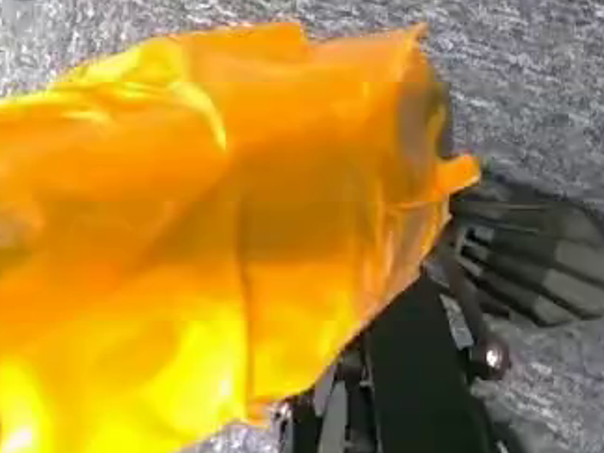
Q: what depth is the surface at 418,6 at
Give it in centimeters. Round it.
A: Roughly 60 centimeters.
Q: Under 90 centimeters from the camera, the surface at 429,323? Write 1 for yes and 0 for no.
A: 1
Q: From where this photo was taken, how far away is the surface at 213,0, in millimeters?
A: Roughly 673 millimeters.
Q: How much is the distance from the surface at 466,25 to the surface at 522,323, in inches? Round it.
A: Roughly 9 inches.
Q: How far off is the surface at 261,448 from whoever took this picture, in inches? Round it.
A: Roughly 32 inches.
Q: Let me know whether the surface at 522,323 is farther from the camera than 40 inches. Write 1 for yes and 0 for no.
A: 0
